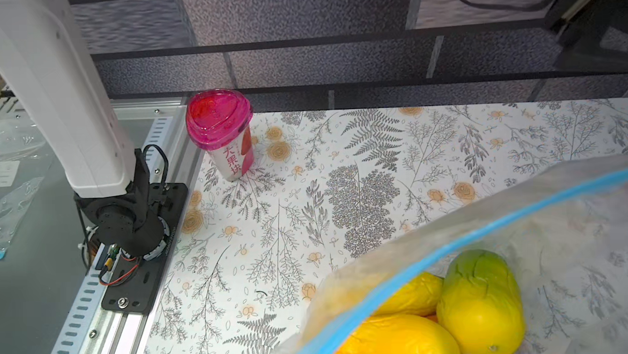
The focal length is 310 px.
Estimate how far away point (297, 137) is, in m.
0.527
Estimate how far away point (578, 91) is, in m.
0.530
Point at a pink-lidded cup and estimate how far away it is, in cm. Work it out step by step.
Pixel: (221, 132)
Endpoints: (189, 136), (250, 134)
Span in the image = √((250 - 189)² + (136 - 134)²) = 61 px
Actual span ≈ 8.7 cm
Distance from the camera = focal length · actual span / span in the image = 310 · 8.7 / 61 = 44.2 cm
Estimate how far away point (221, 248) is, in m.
0.438
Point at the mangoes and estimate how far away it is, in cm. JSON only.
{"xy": [482, 303], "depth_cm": 25.8}
